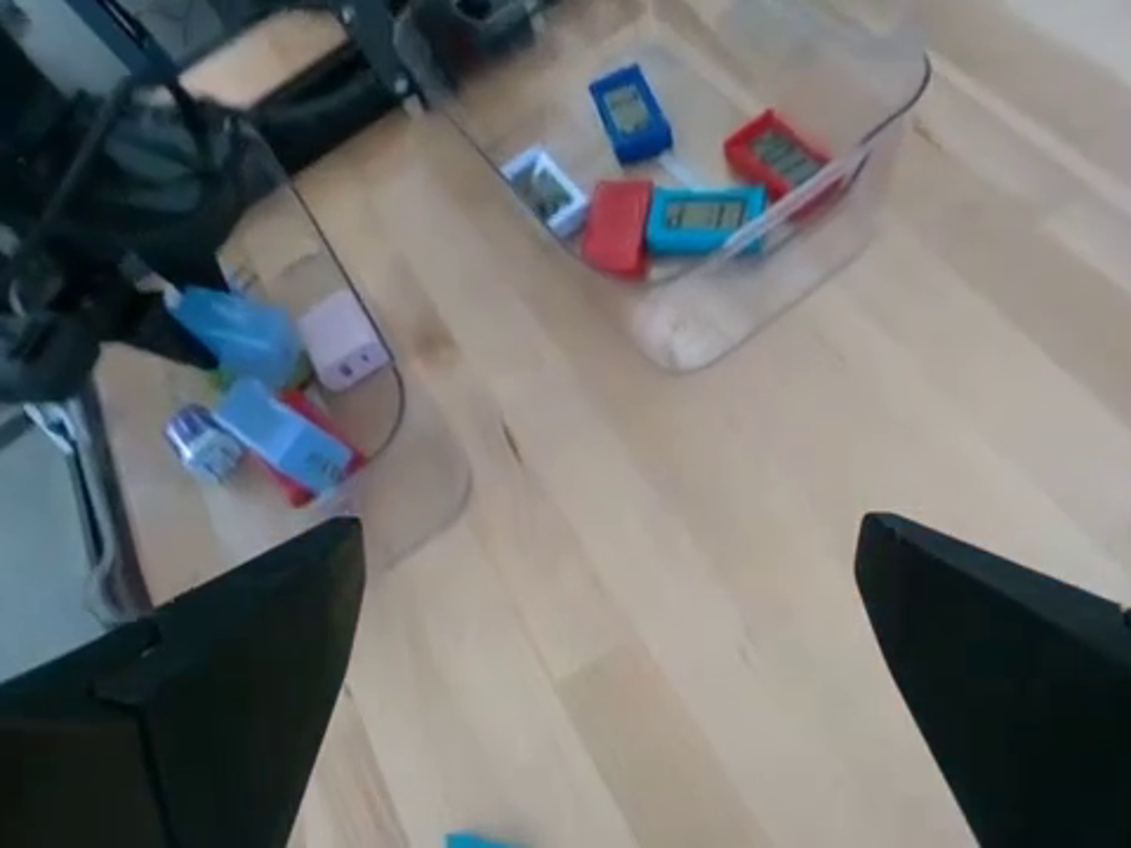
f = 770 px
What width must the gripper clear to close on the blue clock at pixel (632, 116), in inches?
roughly 1.4 in
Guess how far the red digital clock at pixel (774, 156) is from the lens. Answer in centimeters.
roughly 43.0 cm
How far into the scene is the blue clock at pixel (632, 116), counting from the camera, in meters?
roughly 0.471 m
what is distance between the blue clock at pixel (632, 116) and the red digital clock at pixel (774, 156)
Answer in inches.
roughly 3.7 in
